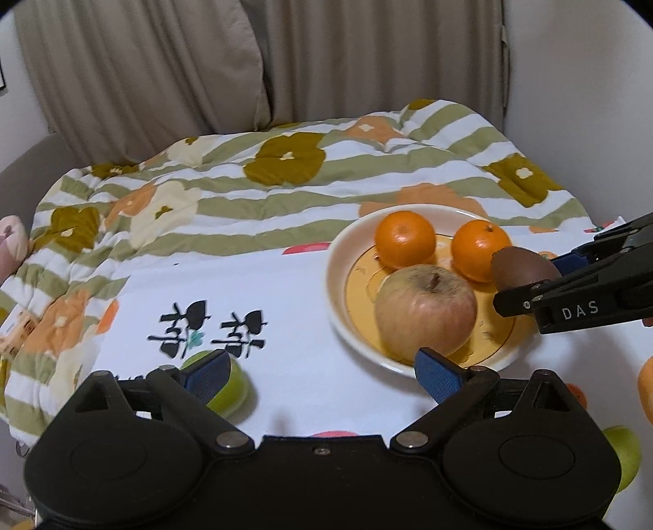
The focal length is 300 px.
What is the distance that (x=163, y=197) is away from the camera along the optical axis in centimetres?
82.8

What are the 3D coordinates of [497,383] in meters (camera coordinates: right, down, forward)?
(0.060, 0.034, 0.087)

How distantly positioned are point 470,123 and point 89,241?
1.299 metres

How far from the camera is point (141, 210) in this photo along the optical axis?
32.32 inches

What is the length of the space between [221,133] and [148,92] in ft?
1.316

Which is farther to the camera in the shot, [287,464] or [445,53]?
[445,53]

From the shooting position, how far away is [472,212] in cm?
60.1

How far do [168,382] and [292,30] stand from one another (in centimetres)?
125.9

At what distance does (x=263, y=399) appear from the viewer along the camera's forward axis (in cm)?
22.4

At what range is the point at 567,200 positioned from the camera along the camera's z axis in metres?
0.538

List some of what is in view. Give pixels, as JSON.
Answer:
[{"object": "green fruit", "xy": [230, 387]}]

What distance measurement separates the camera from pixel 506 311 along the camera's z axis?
0.573 feet

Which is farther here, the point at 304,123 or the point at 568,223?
the point at 304,123

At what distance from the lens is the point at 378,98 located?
1.100 m

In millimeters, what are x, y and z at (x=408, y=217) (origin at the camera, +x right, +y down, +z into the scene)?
(78, -60, 267)

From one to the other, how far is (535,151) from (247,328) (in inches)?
49.98

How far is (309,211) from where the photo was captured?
689 millimetres

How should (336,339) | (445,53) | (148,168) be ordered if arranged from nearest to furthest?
(336,339)
(445,53)
(148,168)
